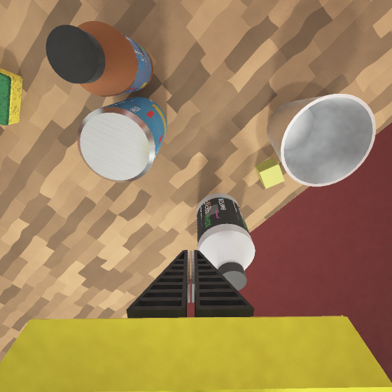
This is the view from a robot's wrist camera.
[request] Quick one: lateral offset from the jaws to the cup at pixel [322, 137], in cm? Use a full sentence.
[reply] Compared with the fingertips, the cup at pixel [322, 137] sits off to the side by 16 cm to the right.
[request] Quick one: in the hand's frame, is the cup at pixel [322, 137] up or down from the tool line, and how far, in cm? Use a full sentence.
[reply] Looking through the wrist camera, the vertical separation between the gripper's forward line and the cup at pixel [322, 137] is 5 cm up.
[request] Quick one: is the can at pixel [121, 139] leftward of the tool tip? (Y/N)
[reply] Y
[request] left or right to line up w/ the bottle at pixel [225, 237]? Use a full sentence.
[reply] Relative to the gripper, the bottle at pixel [225, 237] is on the right.
